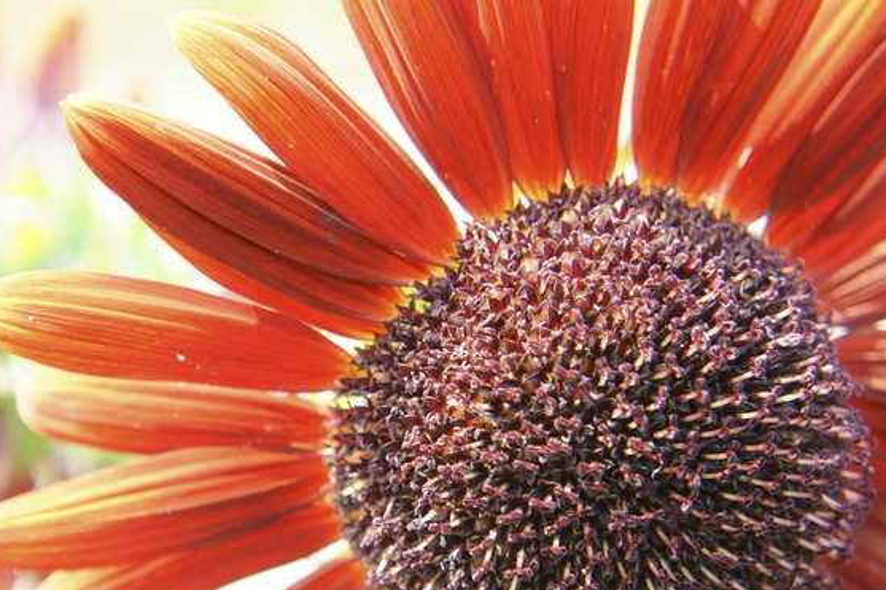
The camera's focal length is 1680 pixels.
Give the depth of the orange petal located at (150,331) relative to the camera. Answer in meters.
0.163 meters.
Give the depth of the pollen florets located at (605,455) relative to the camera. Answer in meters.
0.163 meters.
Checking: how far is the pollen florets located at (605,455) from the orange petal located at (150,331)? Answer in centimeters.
4.6 centimeters.
